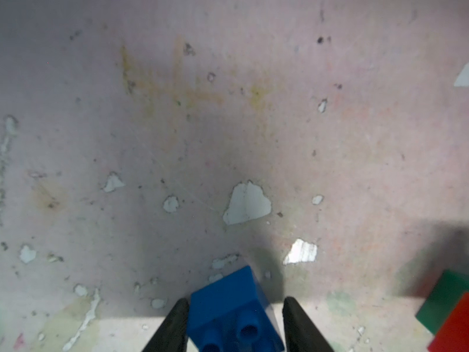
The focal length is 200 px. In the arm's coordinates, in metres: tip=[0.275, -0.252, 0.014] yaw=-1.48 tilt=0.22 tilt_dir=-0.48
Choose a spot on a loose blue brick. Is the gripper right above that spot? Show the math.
Loose blue brick: pixel (225, 311)
Going straight down, the gripper lands at: (236, 299)
Error right in the picture ≈ -0.006 m
Error up in the picture ≈ 0.011 m (measured in the arm's xy plane; from this camera angle, the point appears below the landing spot)
Picture right, in the arm's axes = (cos(yaw), sin(yaw)) = (cos(-1.48), sin(-1.48)) = (0.091, -0.996)
Picture up, in the arm's axes = (-sin(yaw), cos(yaw)) = (0.996, 0.091)
Move = error right × picture right + error up × picture up = -0.006 × (0.091, -0.996) + 0.011 × (0.996, 0.091) = (0.010, 0.007) m
New position = tip + move = (0.275, -0.252) + (0.010, 0.007) = (0.285, -0.245) m
Length of the move = √(0.010² + 0.007²) = 0.012 m
Lined up (within 0.02 m)? 0.012 < 0.02, so yes
